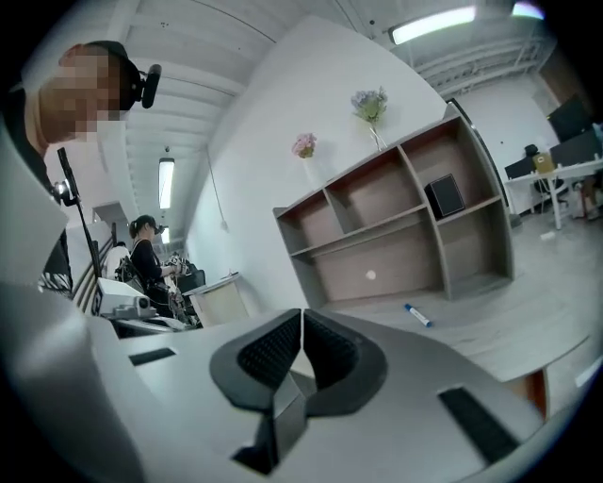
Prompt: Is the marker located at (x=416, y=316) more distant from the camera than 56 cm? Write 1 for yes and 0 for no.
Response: 0

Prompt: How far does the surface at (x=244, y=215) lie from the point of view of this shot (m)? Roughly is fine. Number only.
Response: 1.03

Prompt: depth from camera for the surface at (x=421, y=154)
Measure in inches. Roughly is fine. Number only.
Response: 13

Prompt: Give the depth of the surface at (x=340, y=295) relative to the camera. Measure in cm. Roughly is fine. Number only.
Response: 64

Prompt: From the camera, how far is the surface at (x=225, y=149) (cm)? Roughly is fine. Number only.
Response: 109

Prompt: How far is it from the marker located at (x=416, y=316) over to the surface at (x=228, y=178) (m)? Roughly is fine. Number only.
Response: 1.47

